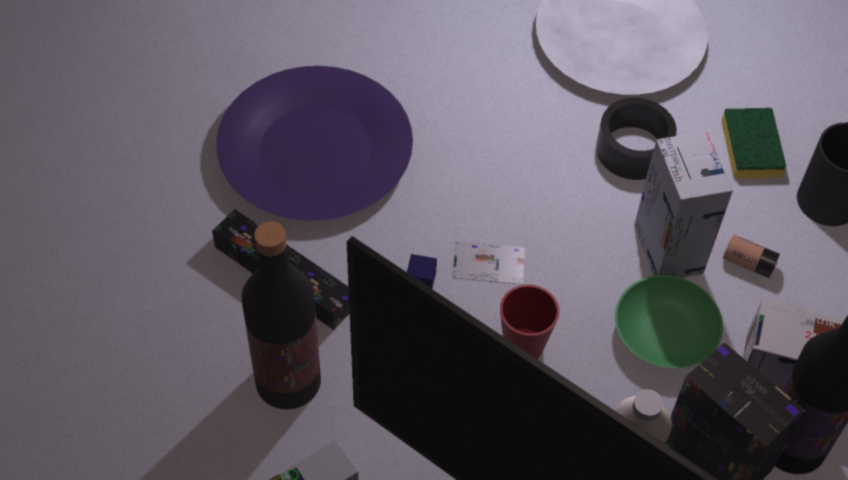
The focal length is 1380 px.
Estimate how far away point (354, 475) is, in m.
1.494
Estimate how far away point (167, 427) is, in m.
1.557
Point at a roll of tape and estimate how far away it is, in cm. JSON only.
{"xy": [635, 118], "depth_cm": 180.0}
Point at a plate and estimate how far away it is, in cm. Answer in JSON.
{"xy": [623, 42], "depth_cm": 189.4}
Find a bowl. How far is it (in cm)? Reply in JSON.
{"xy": [668, 321], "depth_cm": 164.5}
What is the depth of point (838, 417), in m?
1.426
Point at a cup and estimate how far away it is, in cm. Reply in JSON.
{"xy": [529, 317], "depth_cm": 161.9}
